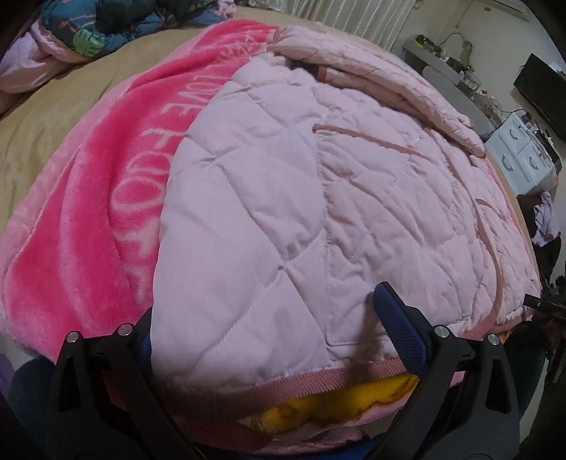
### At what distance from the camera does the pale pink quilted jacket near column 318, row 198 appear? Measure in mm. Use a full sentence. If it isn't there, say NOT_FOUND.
As far as I can tell, the pale pink quilted jacket near column 318, row 198 is 124 mm from the camera.

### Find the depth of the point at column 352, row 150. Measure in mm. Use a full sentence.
In this image, the depth of the point at column 352, row 150 is roughly 153 mm.

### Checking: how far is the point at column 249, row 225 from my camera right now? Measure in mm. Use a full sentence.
The z-distance from the camera to the point at column 249, row 225 is 101 mm.

